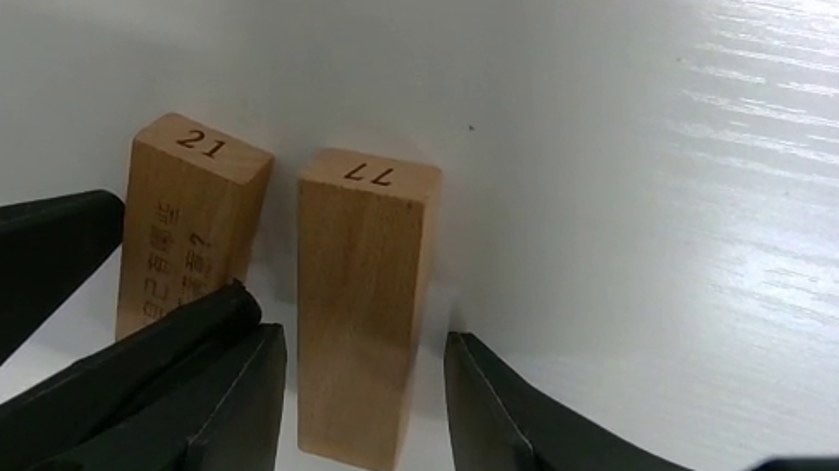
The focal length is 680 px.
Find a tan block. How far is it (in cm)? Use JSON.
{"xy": [363, 270], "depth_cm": 13.1}
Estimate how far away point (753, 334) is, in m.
0.13
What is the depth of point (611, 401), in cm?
14.7
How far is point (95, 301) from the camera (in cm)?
17.8
